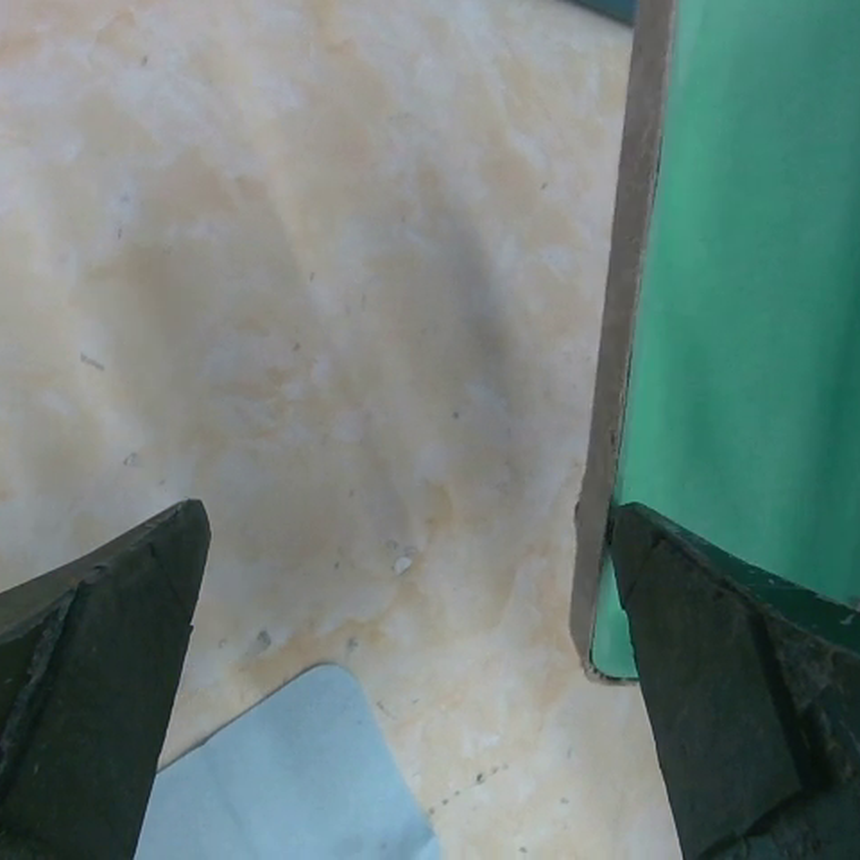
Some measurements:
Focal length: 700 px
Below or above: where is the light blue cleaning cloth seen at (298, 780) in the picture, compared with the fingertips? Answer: below
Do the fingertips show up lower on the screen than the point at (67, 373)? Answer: yes
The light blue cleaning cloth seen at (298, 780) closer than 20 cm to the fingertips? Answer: yes
